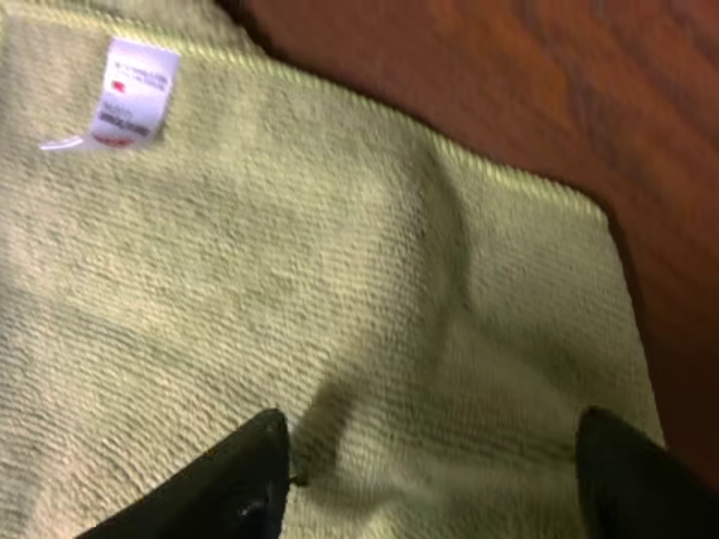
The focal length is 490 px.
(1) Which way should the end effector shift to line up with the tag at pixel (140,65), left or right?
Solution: Left
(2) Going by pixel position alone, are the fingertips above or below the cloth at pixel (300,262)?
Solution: Below
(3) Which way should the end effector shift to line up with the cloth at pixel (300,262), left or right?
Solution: Left
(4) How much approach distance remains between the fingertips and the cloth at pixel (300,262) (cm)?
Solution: 4.3 centimeters
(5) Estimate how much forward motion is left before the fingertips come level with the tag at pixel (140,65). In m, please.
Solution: 0.070 meters
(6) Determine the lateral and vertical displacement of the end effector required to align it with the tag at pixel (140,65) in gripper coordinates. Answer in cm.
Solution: Left 7.9 centimeters, up 6.7 centimeters
